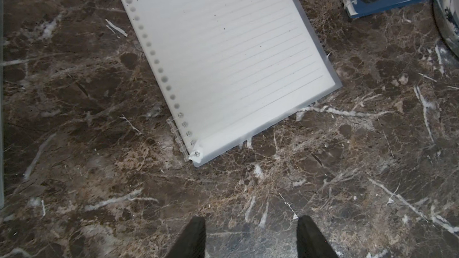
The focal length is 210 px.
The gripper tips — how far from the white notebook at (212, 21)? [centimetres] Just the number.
20.5

